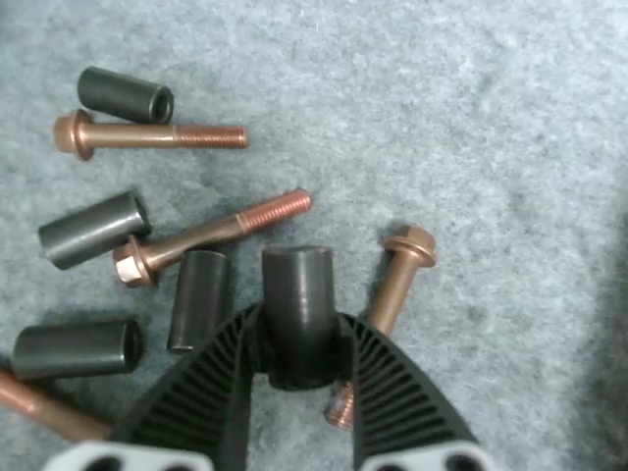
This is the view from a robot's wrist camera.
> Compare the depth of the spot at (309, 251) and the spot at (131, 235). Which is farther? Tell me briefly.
That would be the spot at (131, 235).
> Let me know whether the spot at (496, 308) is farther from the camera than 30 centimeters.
no
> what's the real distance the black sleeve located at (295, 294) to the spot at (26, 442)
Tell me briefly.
That's roughly 10.2 centimeters.
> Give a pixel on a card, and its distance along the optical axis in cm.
I don't see a card.
